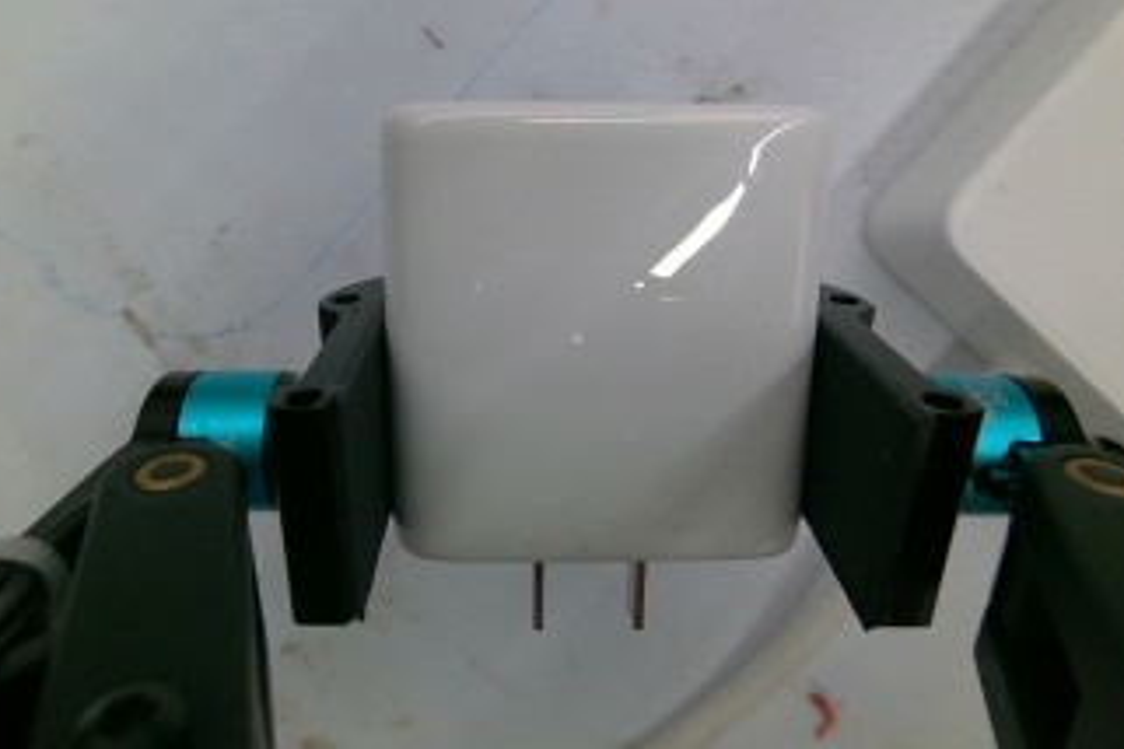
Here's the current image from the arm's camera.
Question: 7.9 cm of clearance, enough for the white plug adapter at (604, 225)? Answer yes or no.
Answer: Yes.

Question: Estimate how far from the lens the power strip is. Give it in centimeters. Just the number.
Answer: 13.3

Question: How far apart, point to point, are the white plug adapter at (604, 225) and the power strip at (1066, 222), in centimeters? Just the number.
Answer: 10.1

